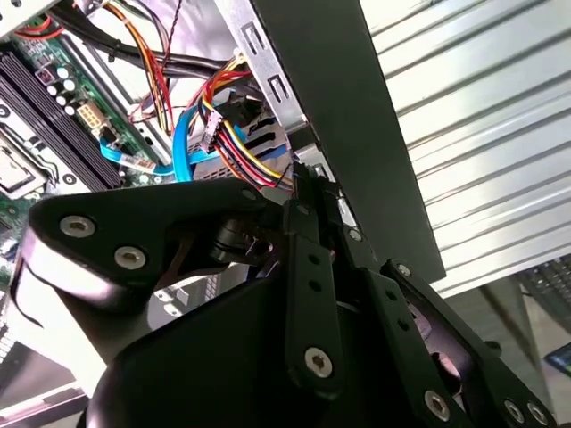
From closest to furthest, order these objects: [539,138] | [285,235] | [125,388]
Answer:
[125,388] → [285,235] → [539,138]

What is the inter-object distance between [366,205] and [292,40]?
89 mm

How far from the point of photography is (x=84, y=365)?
0.217 ft

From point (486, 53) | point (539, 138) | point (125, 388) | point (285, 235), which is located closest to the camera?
point (125, 388)

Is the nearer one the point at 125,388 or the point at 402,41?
the point at 125,388

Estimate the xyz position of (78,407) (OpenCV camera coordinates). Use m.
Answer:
(-0.165, 0.157, 0.281)

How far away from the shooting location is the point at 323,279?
0.284 feet

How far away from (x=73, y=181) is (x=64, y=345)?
319 mm

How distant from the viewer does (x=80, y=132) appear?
0.306 m

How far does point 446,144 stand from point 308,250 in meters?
0.327

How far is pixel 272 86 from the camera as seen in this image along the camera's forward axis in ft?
0.500

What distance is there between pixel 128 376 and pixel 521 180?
1.493 ft

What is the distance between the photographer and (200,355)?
0.204 ft

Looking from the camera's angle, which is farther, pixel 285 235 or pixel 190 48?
pixel 190 48

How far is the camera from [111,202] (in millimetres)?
79

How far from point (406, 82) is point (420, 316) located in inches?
10.83

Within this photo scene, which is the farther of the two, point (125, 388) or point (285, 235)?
point (285, 235)

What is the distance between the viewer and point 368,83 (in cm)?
14.9

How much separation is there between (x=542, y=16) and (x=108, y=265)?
0.390 meters

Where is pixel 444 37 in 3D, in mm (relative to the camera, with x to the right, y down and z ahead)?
(140, -153, 306)

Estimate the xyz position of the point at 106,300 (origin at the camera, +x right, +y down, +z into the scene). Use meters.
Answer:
(-0.034, 0.017, 0.066)

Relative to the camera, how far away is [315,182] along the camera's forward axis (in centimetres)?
16.0

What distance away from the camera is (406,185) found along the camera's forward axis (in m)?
0.181
